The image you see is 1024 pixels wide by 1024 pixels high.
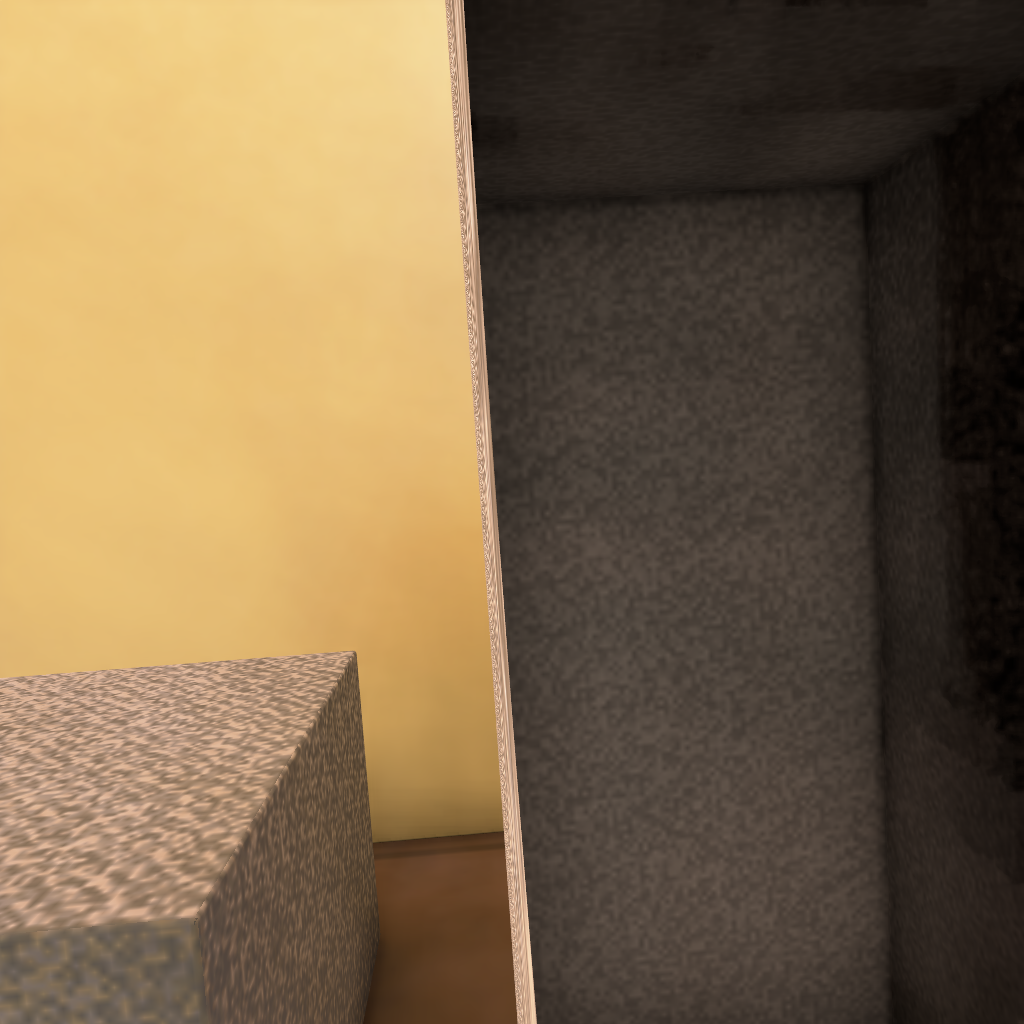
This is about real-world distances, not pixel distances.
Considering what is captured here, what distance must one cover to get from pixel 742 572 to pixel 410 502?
29.5cm

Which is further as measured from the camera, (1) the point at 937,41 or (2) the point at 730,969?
(2) the point at 730,969

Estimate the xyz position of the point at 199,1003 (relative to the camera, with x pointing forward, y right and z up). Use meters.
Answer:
(0.209, -0.081, -0.127)

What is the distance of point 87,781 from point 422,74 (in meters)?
0.504

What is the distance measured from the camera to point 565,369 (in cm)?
36.0

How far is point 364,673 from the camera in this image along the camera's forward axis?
609mm

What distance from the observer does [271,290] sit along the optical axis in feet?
1.918

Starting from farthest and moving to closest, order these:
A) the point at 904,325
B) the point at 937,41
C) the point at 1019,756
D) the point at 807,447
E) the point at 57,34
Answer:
1. the point at 57,34
2. the point at 807,447
3. the point at 904,325
4. the point at 1019,756
5. the point at 937,41

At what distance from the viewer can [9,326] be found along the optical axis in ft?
1.897

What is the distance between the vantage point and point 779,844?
381 millimetres

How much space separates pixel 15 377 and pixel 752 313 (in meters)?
0.513

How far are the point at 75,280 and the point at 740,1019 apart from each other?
2.019 ft

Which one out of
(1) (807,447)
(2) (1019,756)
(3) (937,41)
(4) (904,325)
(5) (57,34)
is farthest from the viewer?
(5) (57,34)

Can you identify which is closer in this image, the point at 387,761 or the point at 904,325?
the point at 904,325

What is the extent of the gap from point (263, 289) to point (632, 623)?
0.381 meters

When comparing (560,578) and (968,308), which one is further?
(560,578)

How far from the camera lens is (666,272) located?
359mm

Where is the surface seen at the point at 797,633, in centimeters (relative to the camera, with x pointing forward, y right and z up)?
(37.4, 13.2, -5.6)

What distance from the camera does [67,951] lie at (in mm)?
206

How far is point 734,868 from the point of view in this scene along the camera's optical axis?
0.381 meters

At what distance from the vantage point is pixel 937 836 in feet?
1.109

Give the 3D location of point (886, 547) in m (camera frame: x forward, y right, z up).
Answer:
(0.363, 0.168, -0.016)

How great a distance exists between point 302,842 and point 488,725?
0.303 metres
